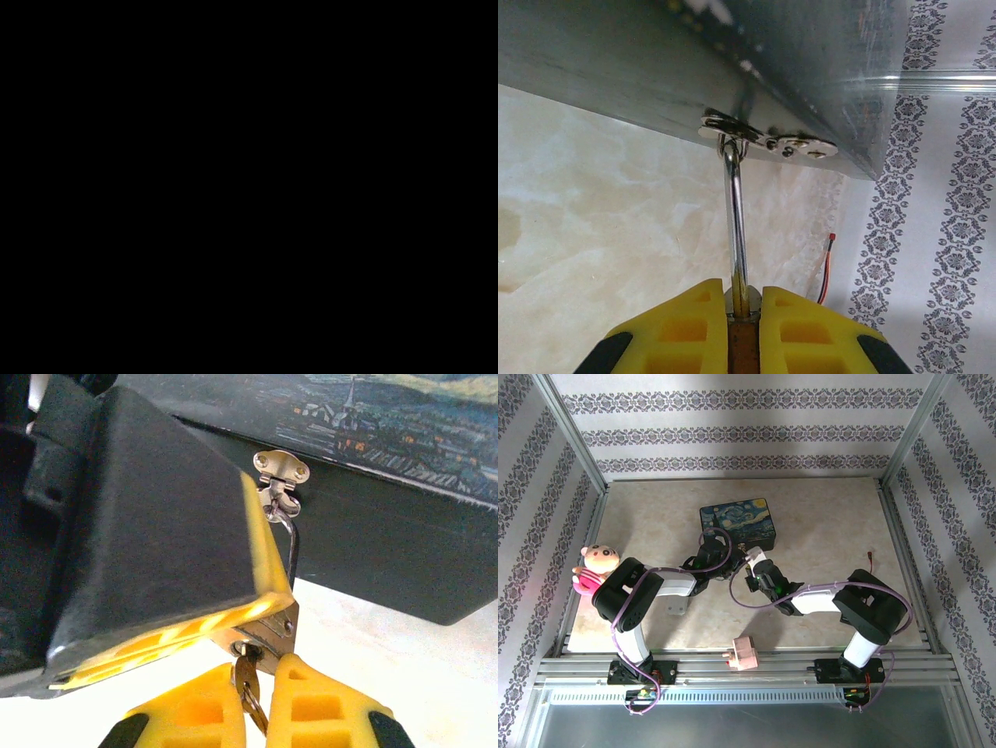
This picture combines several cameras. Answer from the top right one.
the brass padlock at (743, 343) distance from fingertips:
2 cm.
